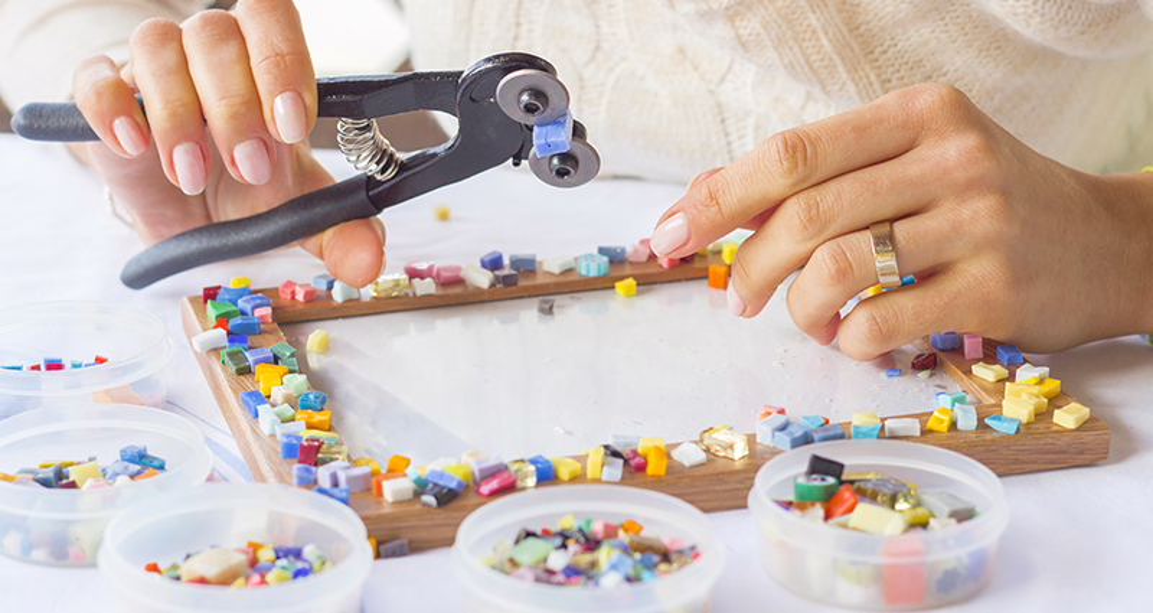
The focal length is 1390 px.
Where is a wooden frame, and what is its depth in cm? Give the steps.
Location: (678, 478)
Edge pixels: (209, 384), (1103, 442)
Apparent span = √((1103 - 209)² + (442 - 384)²) = 896 px
Physical span ≈ 27.9 cm
Depth = focal length · physical span / apparent span = 1390 · 27.9 / 896 = 43.3 cm
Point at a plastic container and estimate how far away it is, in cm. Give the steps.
Location: (869, 553)
Edge pixels: (757, 530), (1002, 532)
Apparent span = √((1002 - 757)² + (532 - 530)²) = 245 px
Physical span ≈ 6.6 cm
Depth = focal length · physical span / apparent span = 1390 · 6.6 / 245 = 37.4 cm
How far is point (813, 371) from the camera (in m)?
0.497
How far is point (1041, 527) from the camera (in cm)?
40.7
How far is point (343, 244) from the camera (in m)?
0.559
